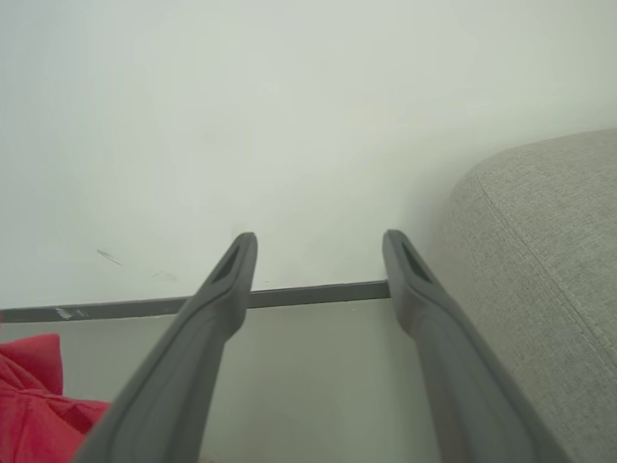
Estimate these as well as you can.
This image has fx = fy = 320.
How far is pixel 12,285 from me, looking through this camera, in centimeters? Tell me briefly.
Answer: Pixel 12,285 appears at a camera distance of 63.3 centimeters.
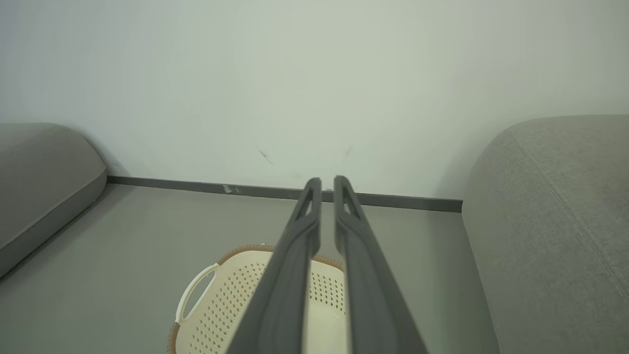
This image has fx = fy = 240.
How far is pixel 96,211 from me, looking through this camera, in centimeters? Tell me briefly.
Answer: Pixel 96,211 appears at a camera distance of 89.4 centimeters.
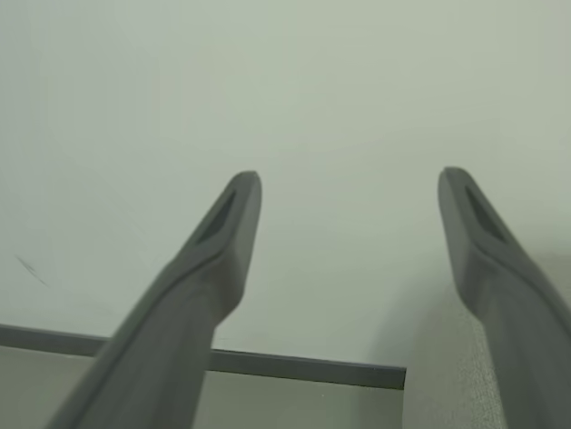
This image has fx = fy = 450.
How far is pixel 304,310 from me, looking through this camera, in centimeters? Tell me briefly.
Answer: Pixel 304,310 appears at a camera distance of 62.3 centimeters.
